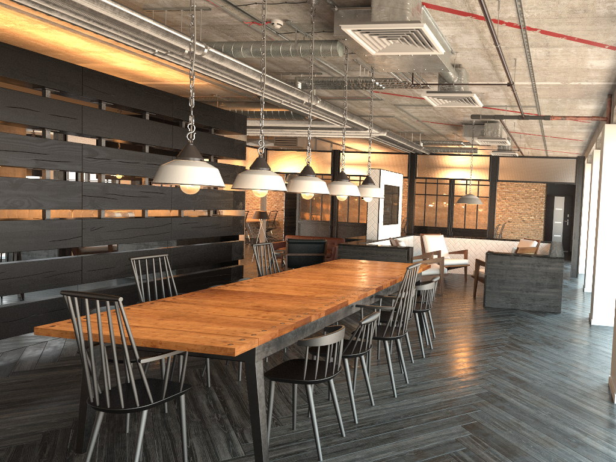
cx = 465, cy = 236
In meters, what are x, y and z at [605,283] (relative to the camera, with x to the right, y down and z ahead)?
(1.85, 0.63, 6.67)

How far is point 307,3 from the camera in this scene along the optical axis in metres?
4.07

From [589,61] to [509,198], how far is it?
438 inches

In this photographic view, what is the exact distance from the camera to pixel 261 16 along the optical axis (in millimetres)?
4422

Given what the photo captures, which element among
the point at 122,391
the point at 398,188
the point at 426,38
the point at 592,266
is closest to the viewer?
the point at 122,391

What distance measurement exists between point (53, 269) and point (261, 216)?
22.6ft

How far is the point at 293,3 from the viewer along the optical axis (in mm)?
4100

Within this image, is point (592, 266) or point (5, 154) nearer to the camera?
point (5, 154)

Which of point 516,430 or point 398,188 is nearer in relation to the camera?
point 516,430

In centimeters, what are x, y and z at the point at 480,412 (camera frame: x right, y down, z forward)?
(10, 130, 369)

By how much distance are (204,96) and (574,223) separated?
25.3 feet

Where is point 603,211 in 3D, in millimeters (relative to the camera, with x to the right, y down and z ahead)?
(1814, -326, 6632)

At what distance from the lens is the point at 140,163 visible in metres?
5.83

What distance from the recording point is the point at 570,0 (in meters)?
3.79

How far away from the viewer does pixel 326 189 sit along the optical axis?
13.4ft

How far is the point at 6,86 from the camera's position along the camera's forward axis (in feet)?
19.8

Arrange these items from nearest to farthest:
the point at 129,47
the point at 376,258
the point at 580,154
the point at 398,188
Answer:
the point at 129,47 < the point at 376,258 < the point at 398,188 < the point at 580,154

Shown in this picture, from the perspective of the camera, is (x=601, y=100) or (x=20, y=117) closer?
(x=20, y=117)

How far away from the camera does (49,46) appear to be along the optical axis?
5643 mm

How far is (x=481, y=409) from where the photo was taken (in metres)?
3.73

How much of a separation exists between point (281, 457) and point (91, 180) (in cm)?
1589

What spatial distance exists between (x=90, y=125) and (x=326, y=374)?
428 centimetres

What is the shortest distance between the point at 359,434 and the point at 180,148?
498 centimetres
